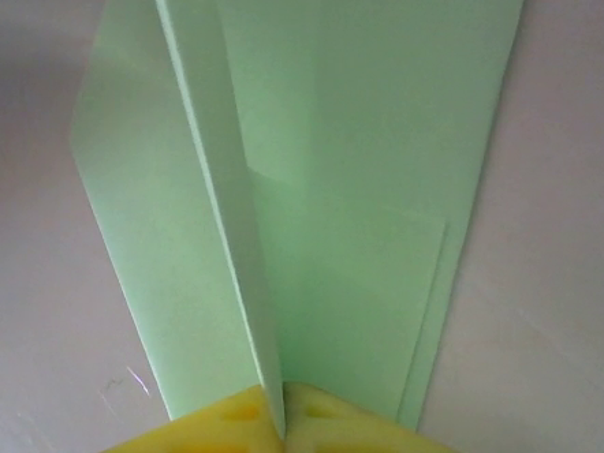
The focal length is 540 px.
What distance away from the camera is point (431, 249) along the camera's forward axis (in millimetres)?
92

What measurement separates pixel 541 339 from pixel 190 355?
6.5cm

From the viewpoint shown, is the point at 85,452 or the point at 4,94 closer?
the point at 85,452

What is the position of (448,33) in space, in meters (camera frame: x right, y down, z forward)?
(0.026, -0.034, 0.096)

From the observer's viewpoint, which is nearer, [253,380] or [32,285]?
[253,380]

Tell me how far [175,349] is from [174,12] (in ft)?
0.25

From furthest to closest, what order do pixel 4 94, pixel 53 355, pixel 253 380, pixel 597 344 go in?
pixel 4 94 → pixel 53 355 → pixel 253 380 → pixel 597 344

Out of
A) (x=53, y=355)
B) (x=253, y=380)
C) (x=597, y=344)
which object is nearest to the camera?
(x=597, y=344)

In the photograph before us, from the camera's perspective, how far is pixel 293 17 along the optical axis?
109mm

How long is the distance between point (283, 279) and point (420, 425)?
3.5 centimetres

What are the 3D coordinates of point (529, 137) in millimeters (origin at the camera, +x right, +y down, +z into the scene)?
(37, -15, 88)

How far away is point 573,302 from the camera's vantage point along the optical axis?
0.270 feet

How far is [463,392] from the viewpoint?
0.284ft

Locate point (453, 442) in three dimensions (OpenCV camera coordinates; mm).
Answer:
(24, 34, 86)

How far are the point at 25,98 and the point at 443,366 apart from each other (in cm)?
12.5

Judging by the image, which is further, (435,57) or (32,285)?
(32,285)

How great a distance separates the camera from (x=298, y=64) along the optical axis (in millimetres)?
107

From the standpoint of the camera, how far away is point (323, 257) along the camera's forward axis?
0.10 metres

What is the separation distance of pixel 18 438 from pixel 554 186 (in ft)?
0.42

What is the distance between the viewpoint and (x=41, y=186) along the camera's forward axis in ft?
0.44

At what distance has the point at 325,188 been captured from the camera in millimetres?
101

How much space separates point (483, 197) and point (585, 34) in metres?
0.03

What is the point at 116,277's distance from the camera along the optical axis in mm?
119
